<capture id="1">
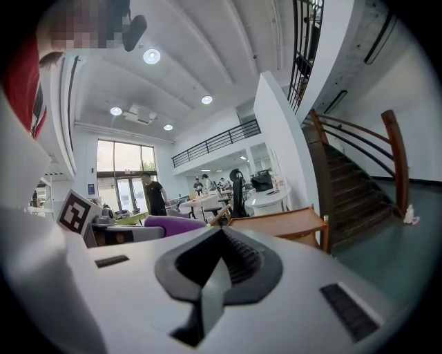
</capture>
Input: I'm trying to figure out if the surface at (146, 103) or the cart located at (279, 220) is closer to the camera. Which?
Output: cart located at (279, 220)
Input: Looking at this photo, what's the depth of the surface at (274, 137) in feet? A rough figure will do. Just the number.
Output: 5
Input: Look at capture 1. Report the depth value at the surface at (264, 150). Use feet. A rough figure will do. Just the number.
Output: 17
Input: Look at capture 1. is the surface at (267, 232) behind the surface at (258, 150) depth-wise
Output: nope
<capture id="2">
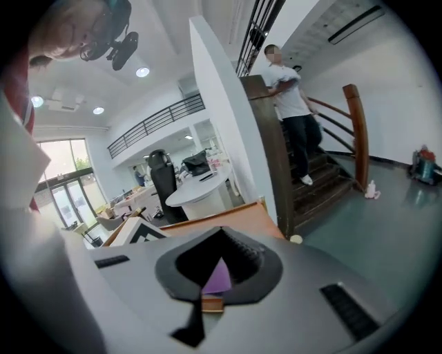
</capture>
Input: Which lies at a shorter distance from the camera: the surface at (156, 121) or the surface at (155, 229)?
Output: surface at (155, 229)
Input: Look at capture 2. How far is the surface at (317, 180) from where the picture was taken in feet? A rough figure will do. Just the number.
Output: 3
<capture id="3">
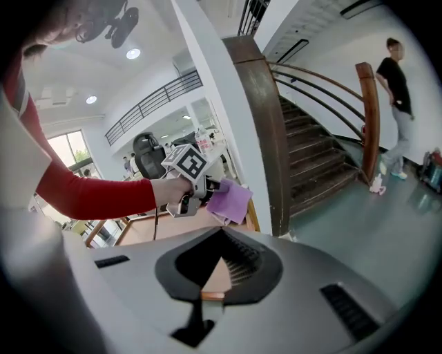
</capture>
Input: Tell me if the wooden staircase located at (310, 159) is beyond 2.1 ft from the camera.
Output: yep
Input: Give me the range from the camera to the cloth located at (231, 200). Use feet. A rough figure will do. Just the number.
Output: 1
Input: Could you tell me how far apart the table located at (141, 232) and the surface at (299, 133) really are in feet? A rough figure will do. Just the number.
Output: 6
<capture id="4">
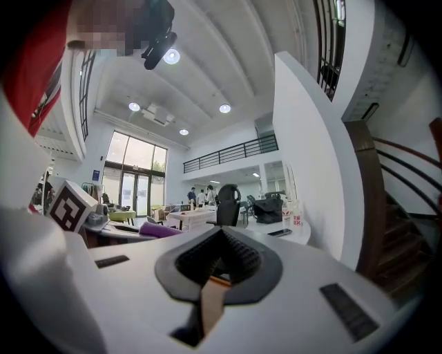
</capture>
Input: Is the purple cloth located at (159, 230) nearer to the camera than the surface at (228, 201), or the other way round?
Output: purple cloth located at (159, 230)
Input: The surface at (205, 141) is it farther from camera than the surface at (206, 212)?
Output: yep
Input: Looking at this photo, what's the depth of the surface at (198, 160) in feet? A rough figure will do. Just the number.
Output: 20
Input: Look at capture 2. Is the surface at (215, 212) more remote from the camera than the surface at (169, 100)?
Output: nope
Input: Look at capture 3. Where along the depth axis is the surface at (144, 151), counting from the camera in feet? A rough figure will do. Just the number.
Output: 2
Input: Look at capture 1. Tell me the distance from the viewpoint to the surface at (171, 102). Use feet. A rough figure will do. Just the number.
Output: 14
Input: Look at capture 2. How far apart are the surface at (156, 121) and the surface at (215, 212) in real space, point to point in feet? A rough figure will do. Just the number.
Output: 17
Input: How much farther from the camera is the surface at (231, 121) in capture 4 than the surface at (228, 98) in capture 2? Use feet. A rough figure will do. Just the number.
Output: 16
